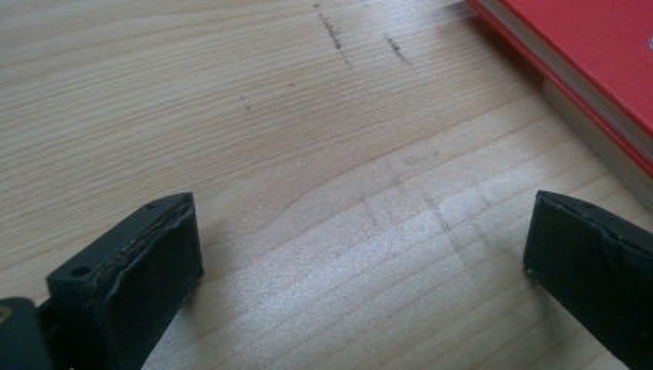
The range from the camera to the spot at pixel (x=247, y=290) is 9.3 centimeters.
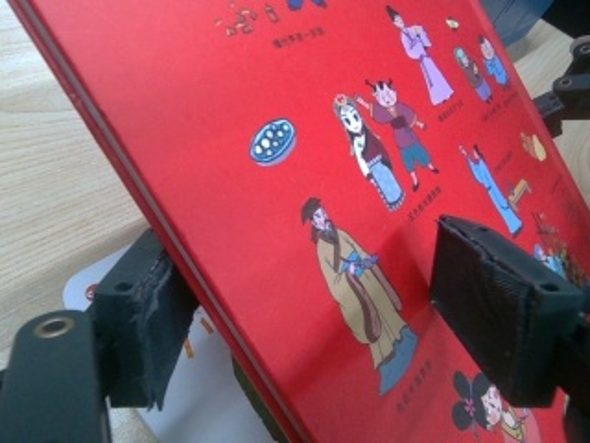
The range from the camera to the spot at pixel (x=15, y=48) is 19.7 centimeters.
